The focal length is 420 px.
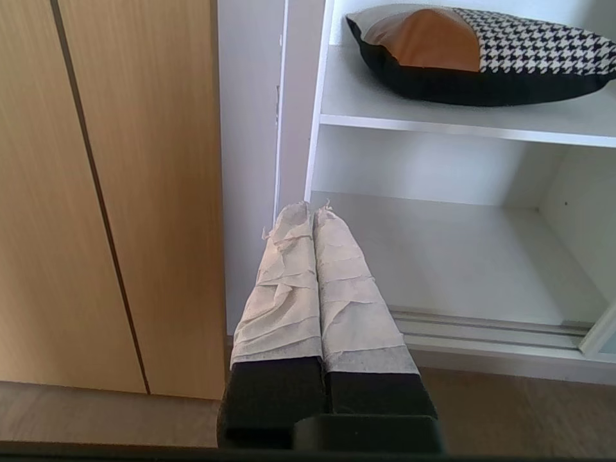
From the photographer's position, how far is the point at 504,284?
114.3 centimetres

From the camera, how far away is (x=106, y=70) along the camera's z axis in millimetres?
451

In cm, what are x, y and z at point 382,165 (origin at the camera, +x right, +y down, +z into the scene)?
(23.4, -20.6, 134.3)

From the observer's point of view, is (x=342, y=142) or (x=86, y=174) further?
(x=342, y=142)

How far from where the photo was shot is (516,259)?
3.992 ft

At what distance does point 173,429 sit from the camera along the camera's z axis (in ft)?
2.725

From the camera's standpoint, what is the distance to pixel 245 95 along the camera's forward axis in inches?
23.80

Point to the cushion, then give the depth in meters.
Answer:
(486, 55), 0.757 meters

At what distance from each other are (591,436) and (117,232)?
102.5 cm

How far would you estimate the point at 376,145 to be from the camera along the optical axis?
1304mm

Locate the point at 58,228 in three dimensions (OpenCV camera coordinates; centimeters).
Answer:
(-36.9, -0.4, 58.5)

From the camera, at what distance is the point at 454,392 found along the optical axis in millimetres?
964

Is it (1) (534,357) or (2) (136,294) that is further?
(1) (534,357)

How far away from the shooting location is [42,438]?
764 millimetres

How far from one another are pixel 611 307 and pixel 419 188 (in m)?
0.615

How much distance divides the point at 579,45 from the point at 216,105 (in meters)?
0.654

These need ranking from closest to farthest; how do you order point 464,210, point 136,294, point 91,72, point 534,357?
1. point 91,72
2. point 136,294
3. point 534,357
4. point 464,210

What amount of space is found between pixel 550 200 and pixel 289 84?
3.523ft
